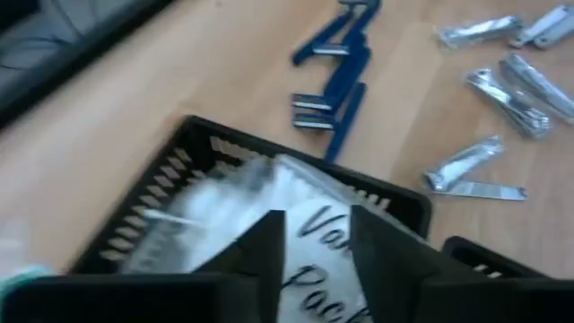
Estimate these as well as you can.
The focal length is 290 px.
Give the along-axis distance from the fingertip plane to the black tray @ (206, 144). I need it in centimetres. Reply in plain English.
The approach-axis offset between the TCP and the black tray @ (206, 144) is 8 centimetres.
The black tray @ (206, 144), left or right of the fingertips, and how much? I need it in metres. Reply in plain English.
The side offset from the fingertips to the black tray @ (206, 144) works out to 0.06 metres left.
